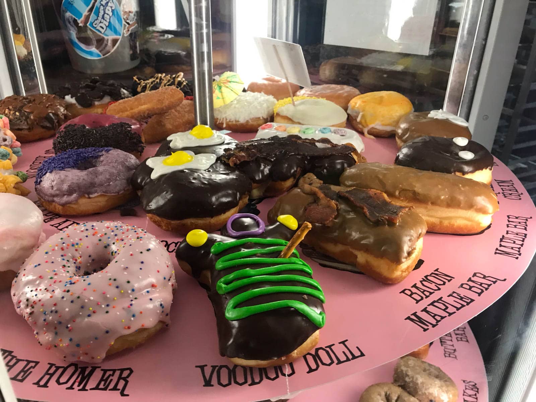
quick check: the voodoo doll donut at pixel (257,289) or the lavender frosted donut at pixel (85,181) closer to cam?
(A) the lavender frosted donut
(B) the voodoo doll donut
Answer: (B)
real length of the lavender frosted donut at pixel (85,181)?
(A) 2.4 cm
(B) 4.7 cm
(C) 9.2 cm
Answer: (C)
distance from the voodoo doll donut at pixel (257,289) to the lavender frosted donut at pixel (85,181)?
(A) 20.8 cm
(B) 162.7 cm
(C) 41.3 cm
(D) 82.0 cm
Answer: (A)
